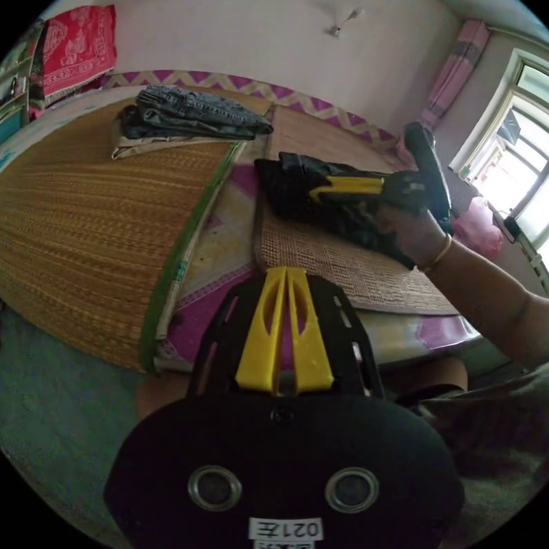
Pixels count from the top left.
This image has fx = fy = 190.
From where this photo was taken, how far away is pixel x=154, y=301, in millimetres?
221 mm
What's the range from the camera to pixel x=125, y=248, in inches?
9.7 in
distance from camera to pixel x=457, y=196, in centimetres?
121.9 cm
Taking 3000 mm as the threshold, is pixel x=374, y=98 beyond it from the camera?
no
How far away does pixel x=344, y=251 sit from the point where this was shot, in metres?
0.405 m
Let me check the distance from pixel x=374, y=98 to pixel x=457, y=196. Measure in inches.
55.7 in
